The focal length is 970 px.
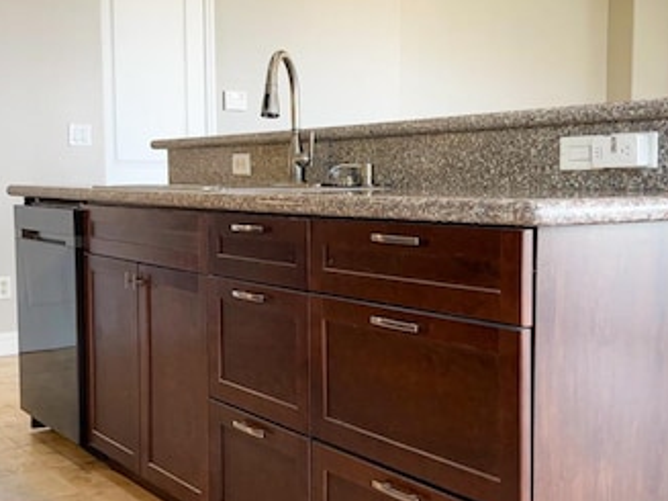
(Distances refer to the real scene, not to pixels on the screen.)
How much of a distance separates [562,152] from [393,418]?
2.27ft

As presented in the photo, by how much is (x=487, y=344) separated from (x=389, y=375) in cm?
26

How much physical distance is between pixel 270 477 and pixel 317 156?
1.11 m

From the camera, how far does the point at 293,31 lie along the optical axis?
596 centimetres

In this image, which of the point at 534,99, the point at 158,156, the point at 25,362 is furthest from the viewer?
the point at 534,99

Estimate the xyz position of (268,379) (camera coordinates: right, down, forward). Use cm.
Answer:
(-14, 27, 202)

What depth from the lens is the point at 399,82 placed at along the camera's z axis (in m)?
6.65

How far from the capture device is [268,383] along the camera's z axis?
2.02 m

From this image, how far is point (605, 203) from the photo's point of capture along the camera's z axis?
1.45 metres

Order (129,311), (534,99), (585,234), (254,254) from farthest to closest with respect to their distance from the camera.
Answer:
(534,99) → (129,311) → (254,254) → (585,234)

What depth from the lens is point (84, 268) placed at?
2953 millimetres

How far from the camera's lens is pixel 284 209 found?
1.91m

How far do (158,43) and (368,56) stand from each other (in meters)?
1.50

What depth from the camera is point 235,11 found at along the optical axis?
5.72m

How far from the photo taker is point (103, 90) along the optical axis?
5.09 meters

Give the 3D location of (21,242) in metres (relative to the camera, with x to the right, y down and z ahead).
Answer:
(-1.08, -0.03, 3.37)

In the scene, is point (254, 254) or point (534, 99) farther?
point (534, 99)

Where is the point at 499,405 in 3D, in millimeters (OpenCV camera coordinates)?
(246, 231, 1440)

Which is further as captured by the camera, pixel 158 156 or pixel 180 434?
pixel 158 156

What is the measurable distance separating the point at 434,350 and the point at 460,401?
0.31ft

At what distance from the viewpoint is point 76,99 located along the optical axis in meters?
4.88

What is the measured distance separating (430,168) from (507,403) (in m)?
1.05

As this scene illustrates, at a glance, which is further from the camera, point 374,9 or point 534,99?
point 534,99
